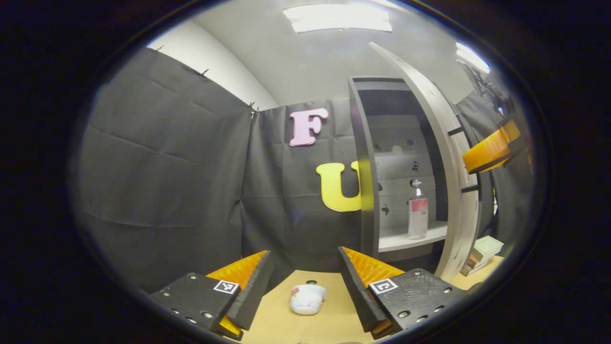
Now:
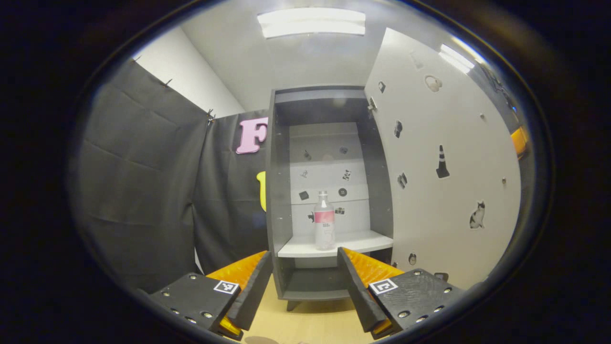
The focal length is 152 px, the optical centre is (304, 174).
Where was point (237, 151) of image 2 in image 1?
[291, 143]
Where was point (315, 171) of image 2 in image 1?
[387, 162]
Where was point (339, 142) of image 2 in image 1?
[405, 133]
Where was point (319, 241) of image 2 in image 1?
[414, 230]
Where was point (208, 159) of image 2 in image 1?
[257, 152]
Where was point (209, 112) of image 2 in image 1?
[250, 104]
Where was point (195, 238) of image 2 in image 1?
[243, 239]
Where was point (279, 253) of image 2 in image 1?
[379, 247]
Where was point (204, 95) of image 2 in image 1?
[240, 88]
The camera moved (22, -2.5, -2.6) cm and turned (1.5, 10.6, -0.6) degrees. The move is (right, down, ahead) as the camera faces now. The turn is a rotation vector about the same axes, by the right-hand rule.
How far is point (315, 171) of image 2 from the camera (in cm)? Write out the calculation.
Same point in image 1: (387, 162)
Lens distortion: too large to triangulate
Depth by eye ≈ 74.7 cm
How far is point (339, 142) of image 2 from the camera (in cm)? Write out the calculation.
Same point in image 1: (405, 133)
Lens distortion: too large to triangulate
Depth by eye ≈ 77.9 cm
